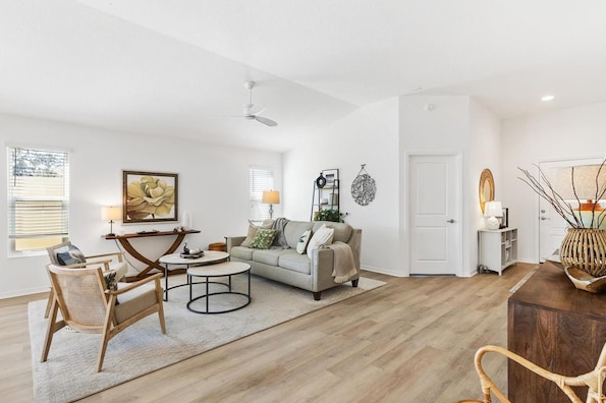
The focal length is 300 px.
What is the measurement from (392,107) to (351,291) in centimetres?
302

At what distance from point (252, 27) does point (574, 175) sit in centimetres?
288

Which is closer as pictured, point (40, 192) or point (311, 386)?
point (311, 386)

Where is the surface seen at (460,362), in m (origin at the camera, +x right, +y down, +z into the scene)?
(1.21, 1.23, 2.25)

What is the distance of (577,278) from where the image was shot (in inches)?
56.5

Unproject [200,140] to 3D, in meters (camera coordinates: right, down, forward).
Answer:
(-1.98, -1.17, 5.91)

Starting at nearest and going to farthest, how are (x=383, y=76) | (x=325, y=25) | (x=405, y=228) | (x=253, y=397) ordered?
(x=253, y=397), (x=325, y=25), (x=383, y=76), (x=405, y=228)

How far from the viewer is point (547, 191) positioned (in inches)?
221

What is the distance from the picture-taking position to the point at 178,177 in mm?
5669

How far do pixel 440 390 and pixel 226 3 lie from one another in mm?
3317

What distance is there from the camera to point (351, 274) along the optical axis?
4111 millimetres

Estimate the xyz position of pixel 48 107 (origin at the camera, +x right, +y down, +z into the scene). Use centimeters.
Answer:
(-331, -122, 404)

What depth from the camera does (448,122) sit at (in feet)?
15.8

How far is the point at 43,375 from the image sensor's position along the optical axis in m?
2.18

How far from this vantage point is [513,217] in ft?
19.4

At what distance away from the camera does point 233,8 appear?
261 centimetres

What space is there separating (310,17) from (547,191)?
18.3 ft

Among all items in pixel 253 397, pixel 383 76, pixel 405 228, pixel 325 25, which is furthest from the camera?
pixel 405 228

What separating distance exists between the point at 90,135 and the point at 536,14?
5788 mm

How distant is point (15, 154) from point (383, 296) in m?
5.30

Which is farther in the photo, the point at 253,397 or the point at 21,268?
the point at 21,268

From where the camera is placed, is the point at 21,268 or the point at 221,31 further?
the point at 21,268

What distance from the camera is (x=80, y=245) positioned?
4626 mm
